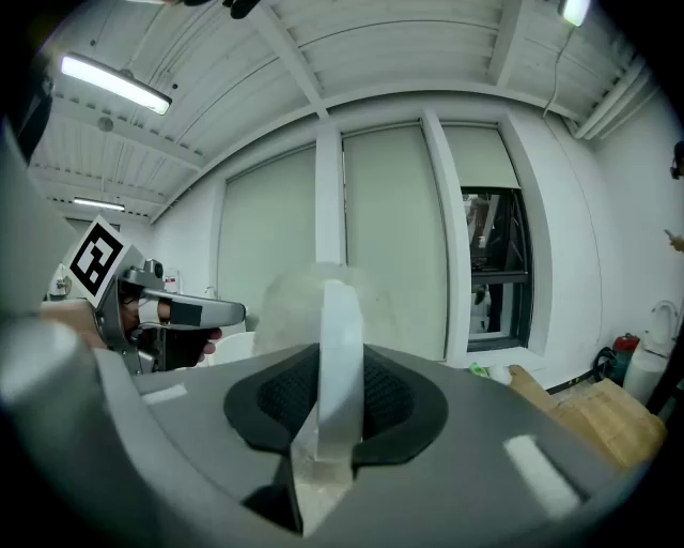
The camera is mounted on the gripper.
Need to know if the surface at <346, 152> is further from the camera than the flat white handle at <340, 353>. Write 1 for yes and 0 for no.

1

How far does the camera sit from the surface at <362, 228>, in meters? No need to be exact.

1.34

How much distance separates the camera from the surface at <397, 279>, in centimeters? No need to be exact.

124

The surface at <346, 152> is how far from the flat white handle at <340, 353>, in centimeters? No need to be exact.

178

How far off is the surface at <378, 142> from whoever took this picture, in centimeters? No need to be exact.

130

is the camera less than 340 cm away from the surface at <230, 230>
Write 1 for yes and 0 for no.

1

